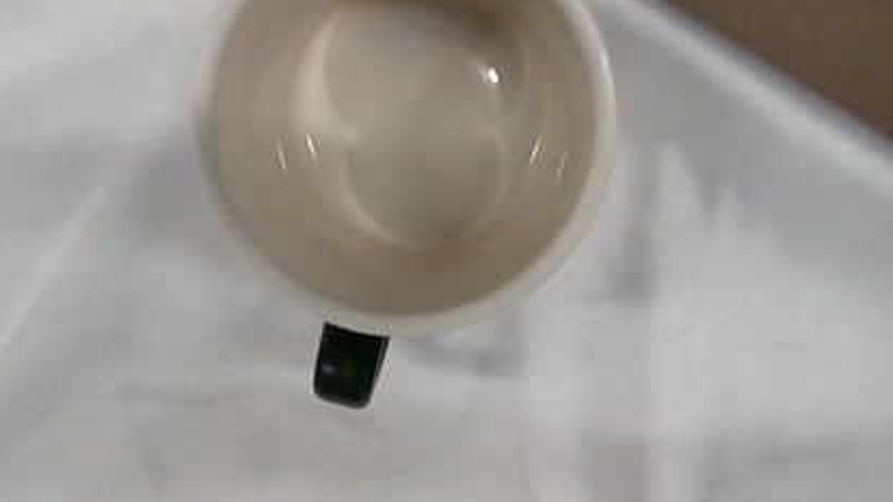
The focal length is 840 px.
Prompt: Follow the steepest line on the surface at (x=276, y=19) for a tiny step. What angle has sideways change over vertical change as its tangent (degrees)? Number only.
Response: 5

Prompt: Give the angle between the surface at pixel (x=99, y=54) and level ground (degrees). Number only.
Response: 1

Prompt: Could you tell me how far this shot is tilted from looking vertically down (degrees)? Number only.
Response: 9

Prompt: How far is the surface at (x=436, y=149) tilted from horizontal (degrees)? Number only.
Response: 3

